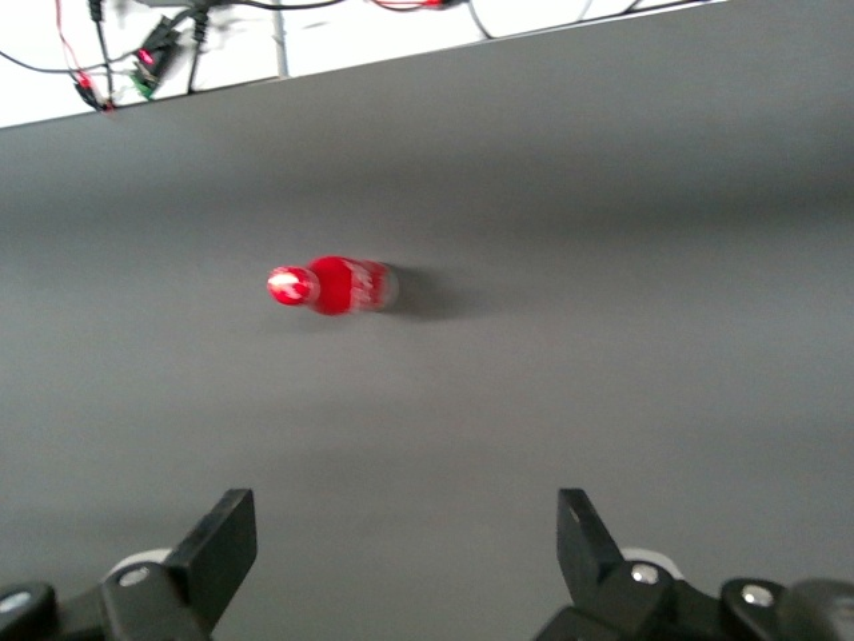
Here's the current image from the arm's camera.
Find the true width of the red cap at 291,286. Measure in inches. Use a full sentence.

A gripper closing on the red cap at 291,286 needs an opening of about 1.4 in.

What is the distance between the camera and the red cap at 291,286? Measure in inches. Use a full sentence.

The range from the camera to the red cap at 291,286 is 14.2 in.

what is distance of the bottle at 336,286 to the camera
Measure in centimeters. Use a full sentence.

The bottle at 336,286 is at a depth of 40.3 cm.

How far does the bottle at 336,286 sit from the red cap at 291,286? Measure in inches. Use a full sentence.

The estimated distance from the bottle at 336,286 to the red cap at 291,286 is 2.0 in.

